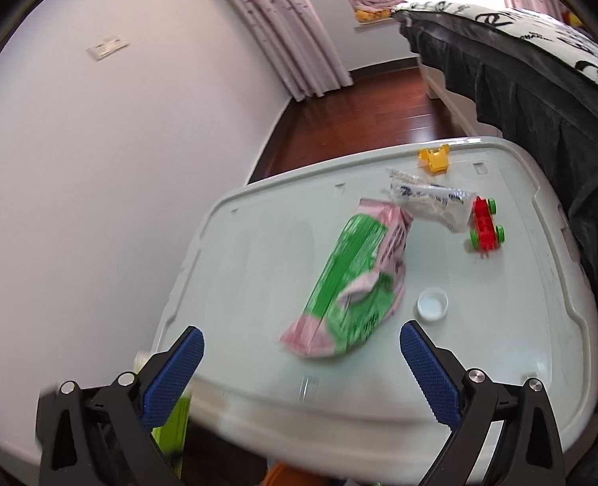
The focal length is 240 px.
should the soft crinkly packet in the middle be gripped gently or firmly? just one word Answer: gently
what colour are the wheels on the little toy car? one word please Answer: green
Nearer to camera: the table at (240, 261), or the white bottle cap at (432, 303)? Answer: white bottle cap
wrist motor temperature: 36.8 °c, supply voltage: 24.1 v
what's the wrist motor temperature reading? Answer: the wrist motor is at 36.8 °c.
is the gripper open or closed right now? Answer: the gripper is open, with its two fingers well apart.
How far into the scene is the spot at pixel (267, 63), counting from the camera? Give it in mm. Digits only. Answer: 1478
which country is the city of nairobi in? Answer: nairobi is in kenya.
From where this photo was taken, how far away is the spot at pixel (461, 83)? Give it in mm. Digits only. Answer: 427
